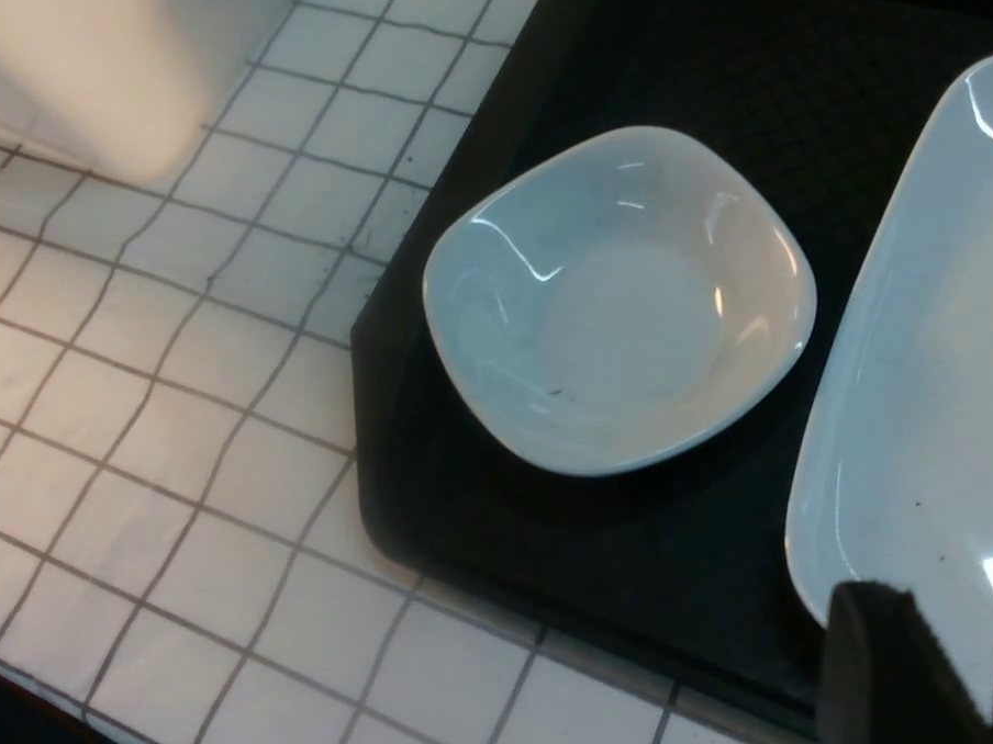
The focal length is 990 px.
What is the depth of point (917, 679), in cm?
8.7
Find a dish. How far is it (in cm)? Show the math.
Pixel: (618, 291)
Edge pixels: (468, 404), (767, 205)
Apparent span = √((767 − 468)² + (404 − 205)²) = 359 px
Actual span ≈ 13.0 cm
Depth = focal length × actual span / apparent span = 990 × 13.0 / 359 = 35.8 cm
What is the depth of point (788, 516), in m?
0.319
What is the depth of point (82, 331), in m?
0.426
